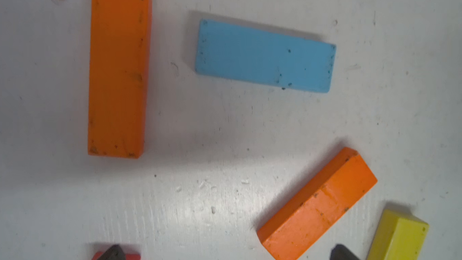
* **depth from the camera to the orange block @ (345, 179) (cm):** 16
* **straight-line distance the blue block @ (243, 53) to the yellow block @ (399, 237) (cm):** 17
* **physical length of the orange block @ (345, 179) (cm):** 9
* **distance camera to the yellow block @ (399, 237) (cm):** 17
